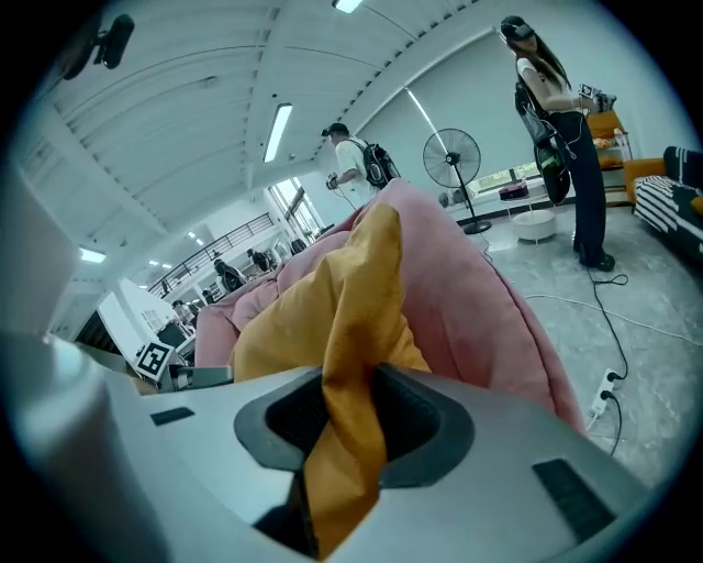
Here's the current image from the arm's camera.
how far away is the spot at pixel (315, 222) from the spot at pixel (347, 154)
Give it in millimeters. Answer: about 4448 mm
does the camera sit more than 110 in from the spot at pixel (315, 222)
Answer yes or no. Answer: yes
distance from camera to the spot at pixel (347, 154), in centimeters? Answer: about 125.0 cm
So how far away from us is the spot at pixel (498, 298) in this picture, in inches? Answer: about 4.9 in
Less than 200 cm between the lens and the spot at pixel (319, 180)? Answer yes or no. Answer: no
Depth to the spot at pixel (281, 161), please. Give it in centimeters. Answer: about 308.6 cm
